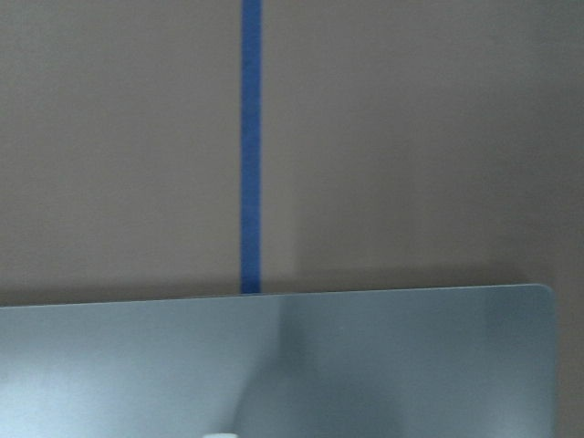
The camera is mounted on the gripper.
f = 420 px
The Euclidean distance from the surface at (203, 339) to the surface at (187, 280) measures 2.9 cm.
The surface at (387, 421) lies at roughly 20.2 cm from the camera.
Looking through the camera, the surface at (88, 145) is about 20.3 cm away.
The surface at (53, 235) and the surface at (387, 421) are 18.2 cm apart.
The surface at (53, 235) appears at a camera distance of 20.2 cm.
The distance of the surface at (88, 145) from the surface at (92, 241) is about 4.6 cm.
